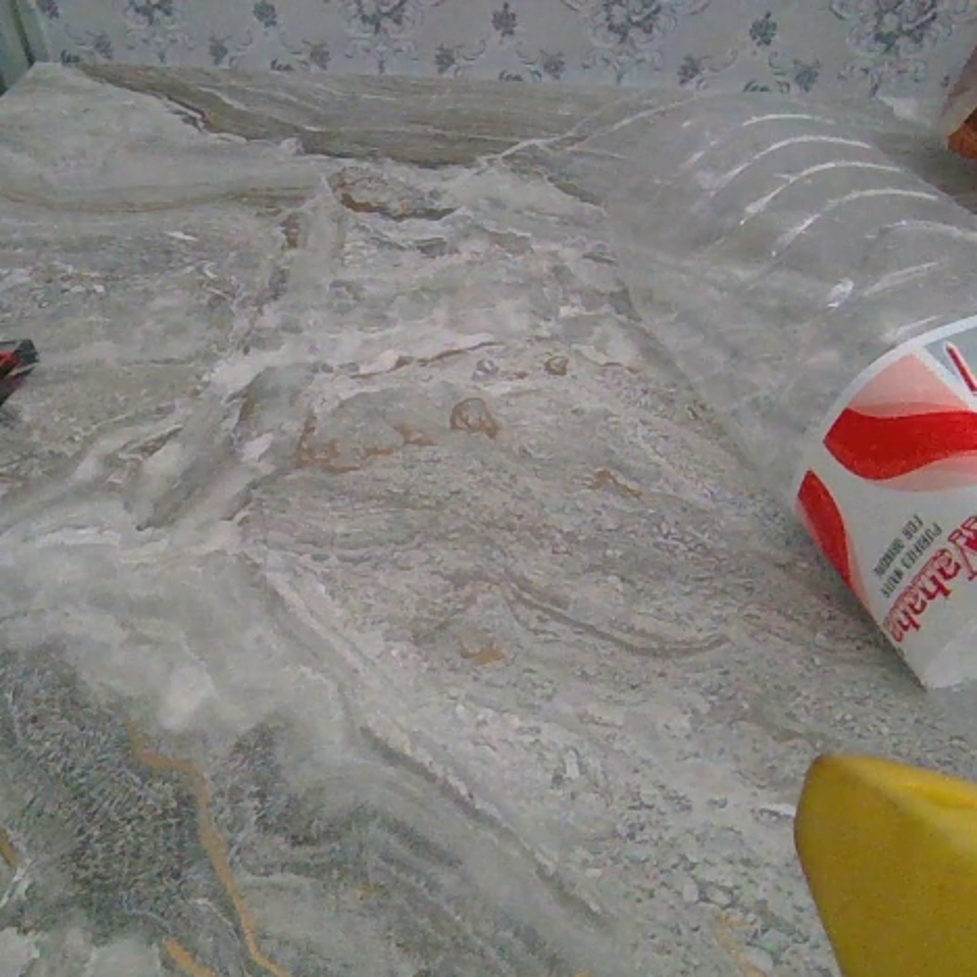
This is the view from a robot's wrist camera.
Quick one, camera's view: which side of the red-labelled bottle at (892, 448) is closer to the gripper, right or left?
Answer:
Left.
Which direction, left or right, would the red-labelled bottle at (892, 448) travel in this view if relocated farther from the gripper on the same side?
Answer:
Right.
